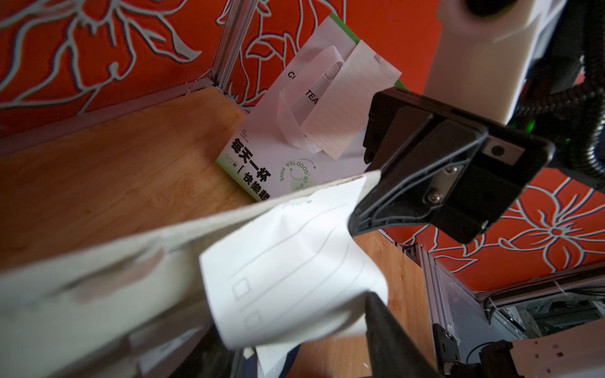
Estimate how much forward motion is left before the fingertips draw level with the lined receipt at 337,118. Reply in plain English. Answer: Close to 24.1 cm.
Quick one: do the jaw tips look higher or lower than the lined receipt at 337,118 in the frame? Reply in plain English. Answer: The jaw tips are lower in the frame.
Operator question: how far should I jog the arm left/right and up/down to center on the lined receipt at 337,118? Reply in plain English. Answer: 4.4 cm to the right and 2.9 cm up in the gripper's frame.
